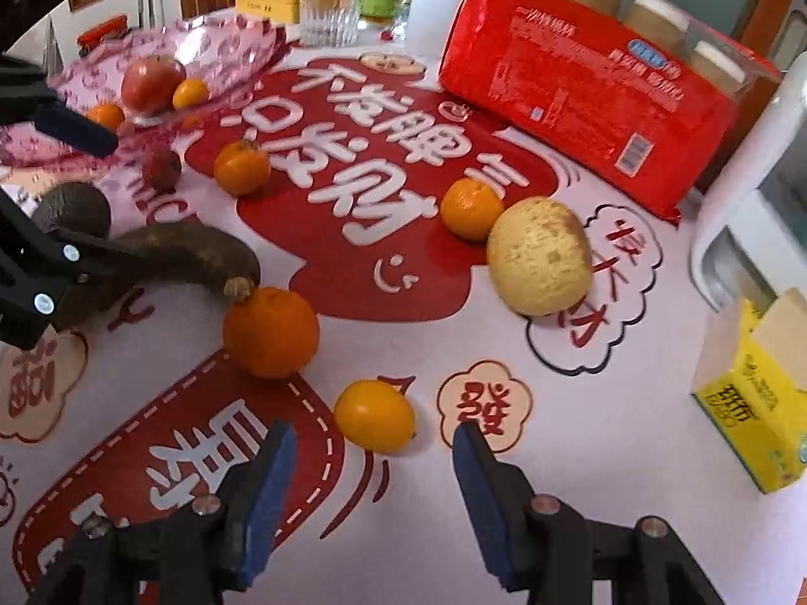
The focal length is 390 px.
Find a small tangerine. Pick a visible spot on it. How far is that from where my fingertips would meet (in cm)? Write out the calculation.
Where the fingertips would meet: at (377, 435), depth ≈ 12.9 cm
Small tangerine: at (373, 416), depth ≈ 16.1 cm
Forward = object depth - fingertip depth = 16.1 - 12.9 = 3.2 cm
Right of the fingertips ≈ -0.1 cm
Down from the fingertips ≈ 0.0 cm
Distance = √(forward² + right² + down²) = √(3.2² + (-0.1)² + 0.0²) = 3.2 cm
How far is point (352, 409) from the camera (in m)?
0.163
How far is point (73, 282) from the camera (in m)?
0.105
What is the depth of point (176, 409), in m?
0.175
